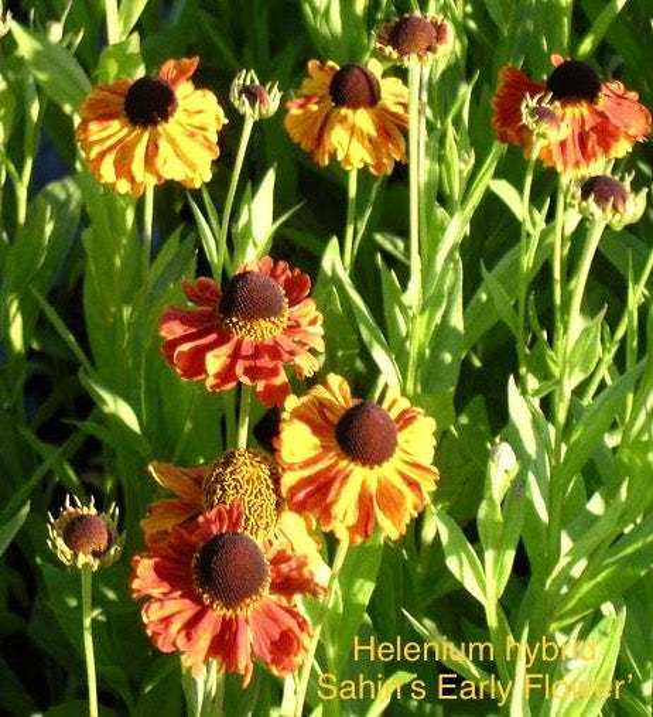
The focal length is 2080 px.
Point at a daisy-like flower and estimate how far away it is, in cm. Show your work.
Location: (224, 596)
Endpoints: (139, 555), (307, 641)
Span in pixels = sqrt((307 - 139)^2 + (641 - 555)^2) = 189 px
Physical span ≈ 6.6 cm
Depth = focal length * physical span / span in pixels = 2080 * 6.6 / 189 = 72.6 cm
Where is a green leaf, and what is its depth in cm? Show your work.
Location: (532, 468)
Endpoints: (510, 378), (542, 569)
Span in pixels = sqrt((542 - 510)^2 + (569 - 378)^2) = 194 px
Physical span ≈ 8.1 cm
Depth = focal length * physical span / span in pixels = 2080 * 8.1 / 194 = 86.8 cm
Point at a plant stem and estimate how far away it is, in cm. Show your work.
Location: (566, 388)
Endpoints: (551, 569), (591, 224)
Span in pixels = sqrt((591 - 551)^2 + (569 - 224)^2) = 347 px
Physical span ≈ 14.2 cm
Depth = focal length * physical span / span in pixels = 2080 * 14.2 / 347 = 85.1 cm
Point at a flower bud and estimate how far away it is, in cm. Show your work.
Location: (85, 535)
Endpoints: (48, 525), (122, 546)
Span in pixels = sqrt((122 - 48)^2 + (546 - 525)^2) = 77 px
Physical span ≈ 2.8 cm
Depth = focal length * physical span / span in pixels = 2080 * 2.8 / 77 = 75.6 cm
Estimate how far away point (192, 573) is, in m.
0.736
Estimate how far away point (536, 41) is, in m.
1.148
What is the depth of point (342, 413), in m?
0.770
